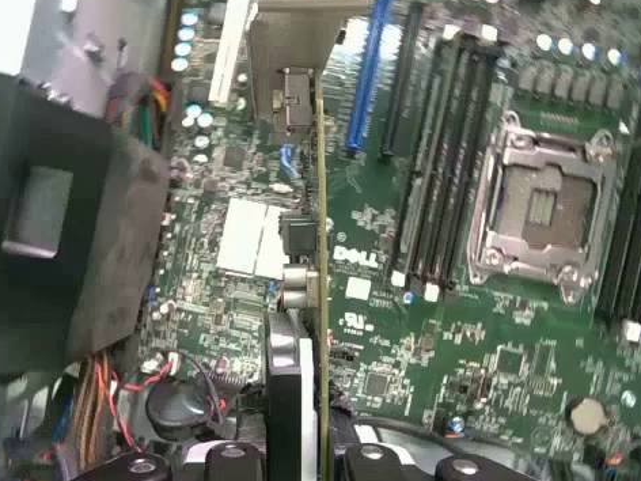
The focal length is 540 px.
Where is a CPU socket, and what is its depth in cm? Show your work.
Pixel: (545, 194)
Edges: (529, 277), (556, 135)
Size in pixels = √((556 - 529)² + (277 - 135)²) = 145 px
Actual size ≈ 9.2 cm
Depth = focal length × actual size / size in pixels = 540 × 9.2 / 145 = 34.3 cm
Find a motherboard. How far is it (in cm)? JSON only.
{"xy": [515, 231], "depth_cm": 34.1}
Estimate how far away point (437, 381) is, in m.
0.338
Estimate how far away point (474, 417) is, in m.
0.335
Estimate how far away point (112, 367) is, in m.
0.341
